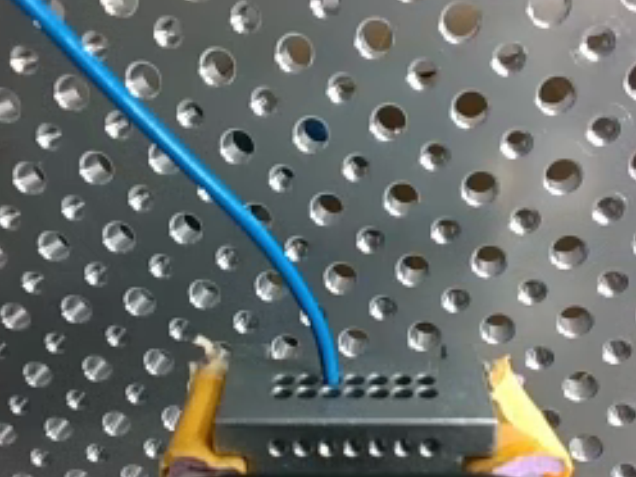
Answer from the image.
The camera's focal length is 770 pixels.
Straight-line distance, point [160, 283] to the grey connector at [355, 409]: 114 millimeters.
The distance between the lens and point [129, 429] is 243 millimeters.
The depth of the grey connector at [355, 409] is 121 millimeters.
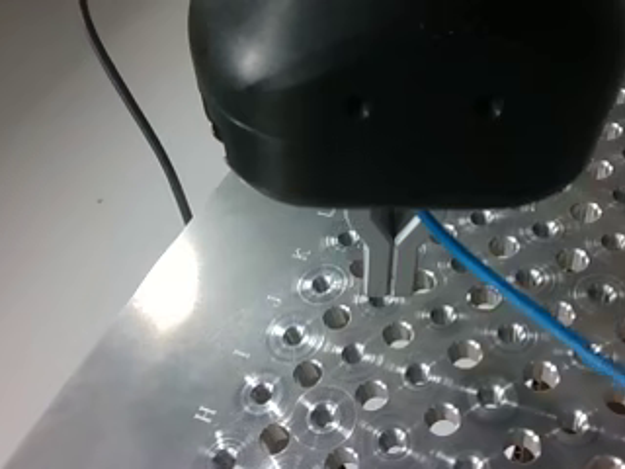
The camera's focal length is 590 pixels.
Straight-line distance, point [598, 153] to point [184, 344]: 152 millimeters.
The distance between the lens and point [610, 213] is 182 millimeters.
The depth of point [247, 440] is 161 millimeters.
